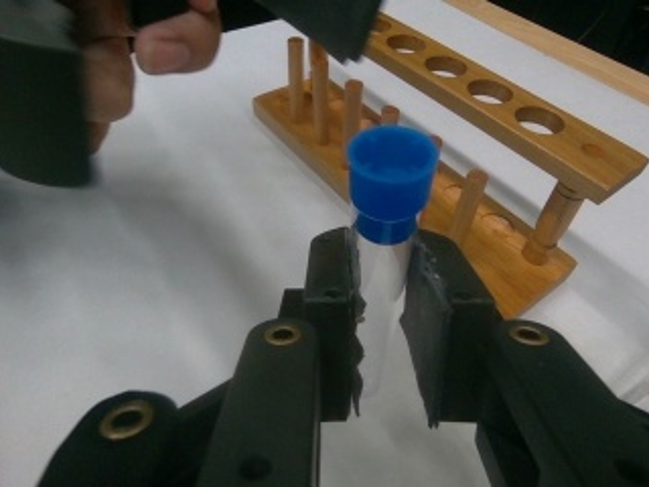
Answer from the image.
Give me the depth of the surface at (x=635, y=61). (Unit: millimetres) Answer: 1360 millimetres
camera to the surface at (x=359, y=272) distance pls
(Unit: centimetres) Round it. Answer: 8 centimetres
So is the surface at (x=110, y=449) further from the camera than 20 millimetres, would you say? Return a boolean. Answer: true
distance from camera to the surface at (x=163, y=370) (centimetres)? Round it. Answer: 21 centimetres
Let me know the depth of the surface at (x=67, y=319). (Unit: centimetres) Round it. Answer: 23 centimetres
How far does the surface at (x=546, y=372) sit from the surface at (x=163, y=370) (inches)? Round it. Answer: 7 inches
